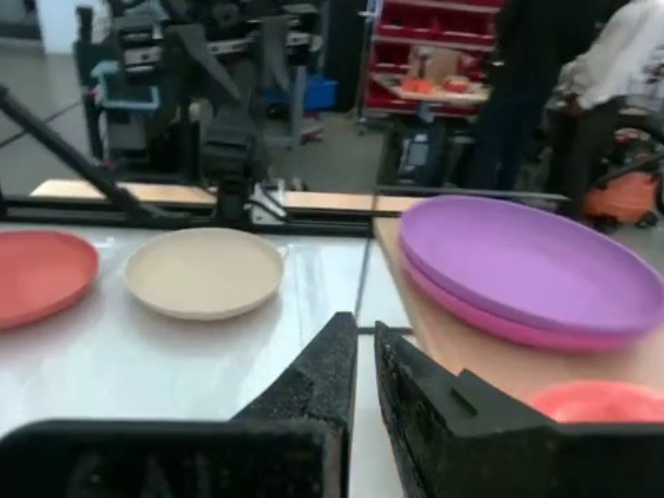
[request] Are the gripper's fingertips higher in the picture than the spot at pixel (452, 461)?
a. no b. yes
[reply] b.
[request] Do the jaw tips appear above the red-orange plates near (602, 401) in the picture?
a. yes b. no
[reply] a.
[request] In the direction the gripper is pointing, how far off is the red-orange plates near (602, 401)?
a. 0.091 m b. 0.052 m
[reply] a.
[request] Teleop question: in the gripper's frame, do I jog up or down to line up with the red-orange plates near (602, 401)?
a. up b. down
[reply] b.
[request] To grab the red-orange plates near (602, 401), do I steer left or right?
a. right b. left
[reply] a.
